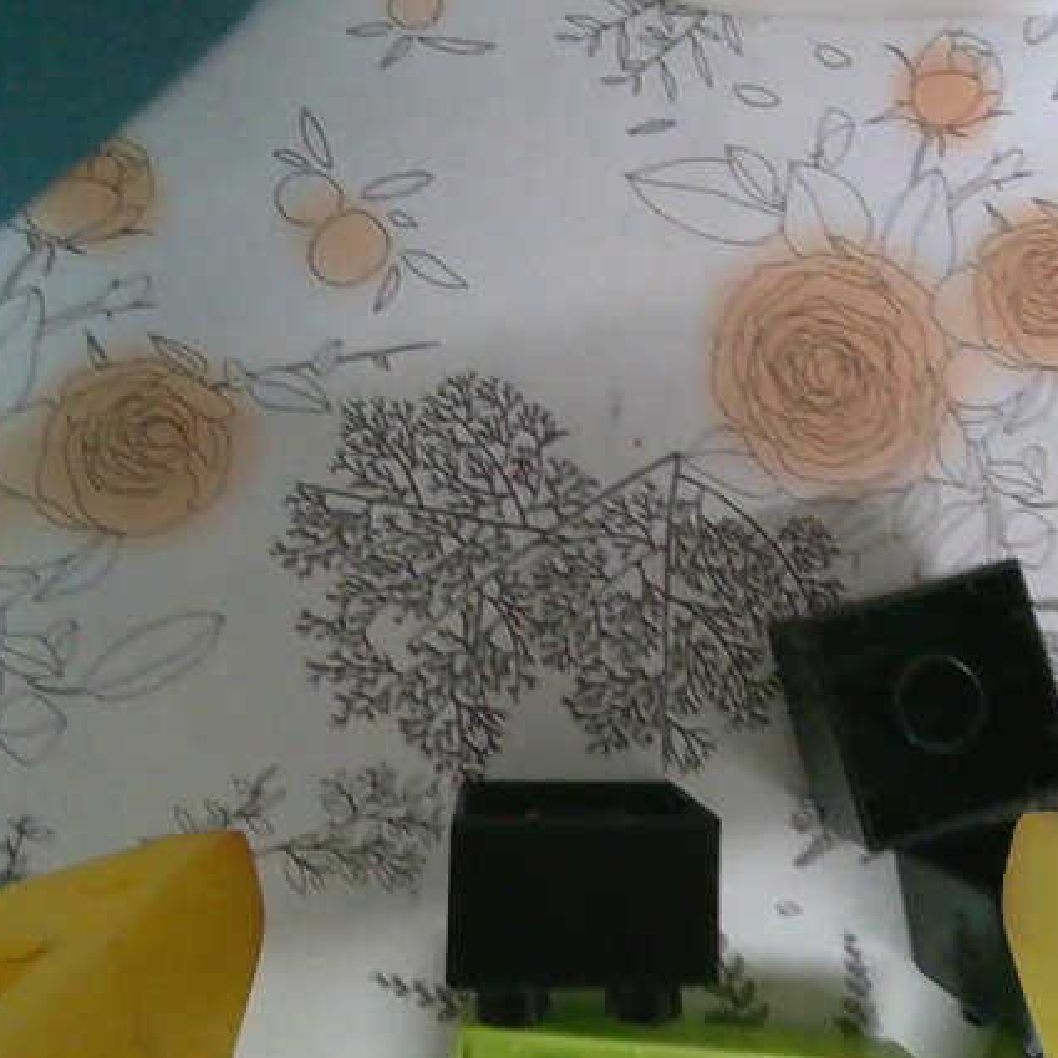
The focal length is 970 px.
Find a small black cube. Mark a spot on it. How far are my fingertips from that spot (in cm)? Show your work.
Where the fingertips would meet: pixel (632, 871), depth ≈ 9.4 cm
Small black cube: pixel (922, 700), depth ≈ 12.8 cm
Ahead = object depth − fingertip depth = 12.8 − 9.4 = 3.4 cm
Right of the fingertips ≈ 3.9 cm
Down from the fingertips ≈ -1.0 cm
Distance = √(ahead² + right² + down²) = √(3.4² + 3.9² + (-1.0)²) = 5.3 cm
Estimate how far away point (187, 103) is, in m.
0.15
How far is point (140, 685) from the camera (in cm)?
13.7
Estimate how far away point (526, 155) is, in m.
0.15
